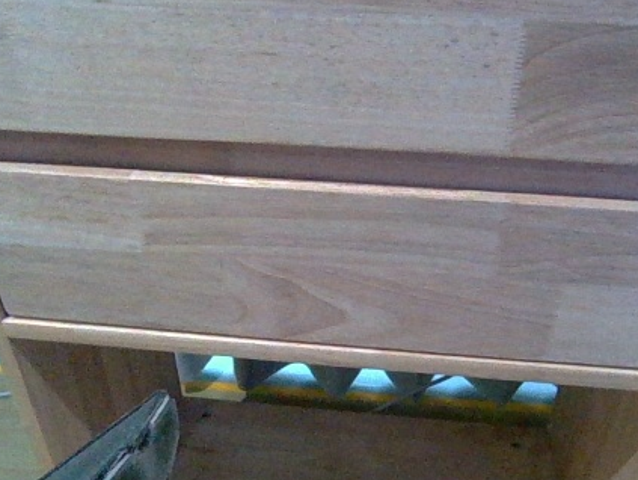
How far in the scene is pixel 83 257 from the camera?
44.2cm

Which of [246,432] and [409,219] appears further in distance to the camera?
[246,432]

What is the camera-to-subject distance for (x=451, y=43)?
0.329 metres

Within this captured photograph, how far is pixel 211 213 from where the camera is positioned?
0.405 meters

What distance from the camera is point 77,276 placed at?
17.79 inches

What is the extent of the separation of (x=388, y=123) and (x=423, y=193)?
5.0 centimetres

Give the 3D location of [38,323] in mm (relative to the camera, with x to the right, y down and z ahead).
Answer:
(-217, 66, 477)

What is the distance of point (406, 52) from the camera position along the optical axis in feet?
1.101

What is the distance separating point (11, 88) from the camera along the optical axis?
0.390 metres

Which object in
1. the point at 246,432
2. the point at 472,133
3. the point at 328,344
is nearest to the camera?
the point at 472,133

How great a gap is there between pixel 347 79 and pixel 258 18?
2.27 inches

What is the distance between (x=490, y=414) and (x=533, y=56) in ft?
2.097

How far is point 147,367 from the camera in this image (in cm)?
74.4

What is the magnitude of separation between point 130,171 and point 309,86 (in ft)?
0.451

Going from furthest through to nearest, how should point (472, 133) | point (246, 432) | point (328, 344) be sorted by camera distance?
point (246, 432) > point (328, 344) > point (472, 133)

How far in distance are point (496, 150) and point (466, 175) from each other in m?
0.026

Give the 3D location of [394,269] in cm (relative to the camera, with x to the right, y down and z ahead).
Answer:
(5.1, 2.0, 40.2)

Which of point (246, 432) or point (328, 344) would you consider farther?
point (246, 432)

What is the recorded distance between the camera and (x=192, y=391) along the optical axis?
37.29 inches

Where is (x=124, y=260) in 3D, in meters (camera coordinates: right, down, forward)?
(-0.137, 0.015, 0.437)

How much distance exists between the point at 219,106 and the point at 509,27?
17.0 centimetres

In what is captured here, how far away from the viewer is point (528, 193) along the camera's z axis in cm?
36.9
